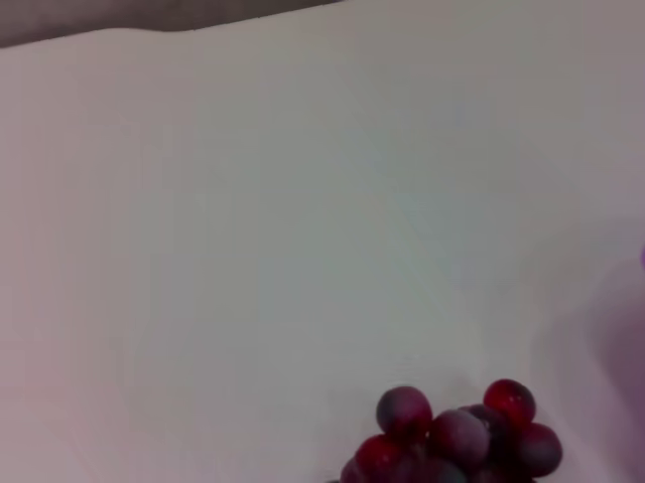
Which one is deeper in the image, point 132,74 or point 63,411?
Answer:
point 132,74
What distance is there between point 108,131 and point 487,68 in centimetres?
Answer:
25.8
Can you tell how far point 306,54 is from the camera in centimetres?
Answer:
44.7
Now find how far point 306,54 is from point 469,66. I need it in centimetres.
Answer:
11.5
